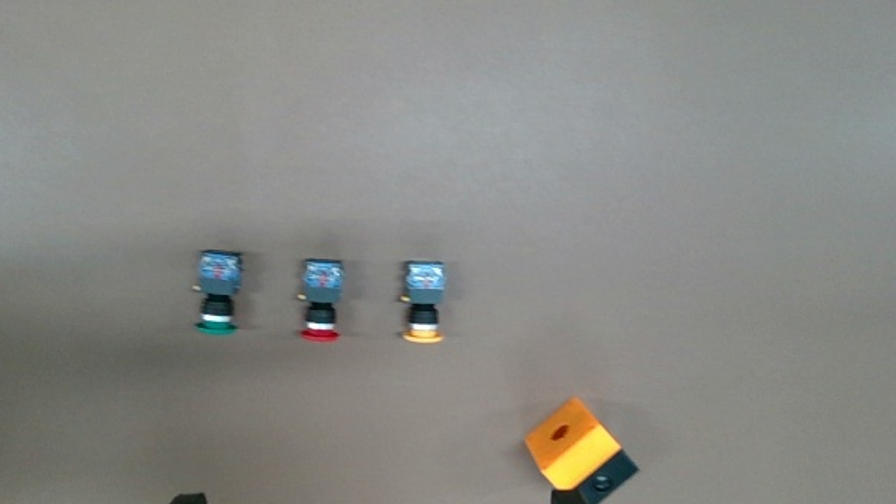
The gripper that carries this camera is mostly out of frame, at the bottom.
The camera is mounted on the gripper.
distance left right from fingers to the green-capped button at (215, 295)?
17.8cm to the left

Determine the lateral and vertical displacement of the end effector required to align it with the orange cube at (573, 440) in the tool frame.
16.2cm to the right, 12.8cm down

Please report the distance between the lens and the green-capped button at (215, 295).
55.2cm

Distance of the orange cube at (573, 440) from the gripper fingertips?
43.0cm

